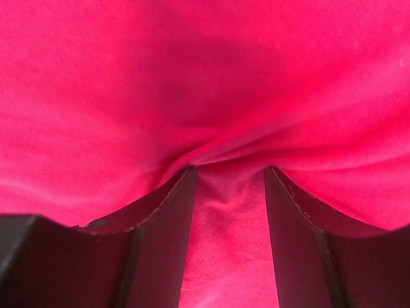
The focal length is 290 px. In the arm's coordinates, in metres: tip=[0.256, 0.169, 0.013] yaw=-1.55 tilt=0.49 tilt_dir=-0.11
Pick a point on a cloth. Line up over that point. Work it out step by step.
Cloth: at (229, 56)
Spot straight below the gripper: (233, 169)
Gap right in the image ≈ -0.002 m
Gap up in the image ≈ 0.057 m
Image right, in the arm's axes = (cos(yaw), sin(yaw)) = (cos(-1.55), sin(-1.55)) = (0.021, -1.000)
Image up, in the arm's axes = (-sin(yaw), cos(yaw)) = (1.000, 0.021)
Move = gap right × image right + gap up × image up = -0.002 × (0.021, -1.000) + 0.057 × (1.000, 0.021) = (0.057, 0.003) m
Goal = tip + move = (0.256, 0.169) + (0.057, 0.003) = (0.313, 0.172) m
Distance to move = √(0.057² + 0.003²) = 0.057 m
Lined up before moving (within 0.02 m)? 0.057 ≥ 0.02, so no
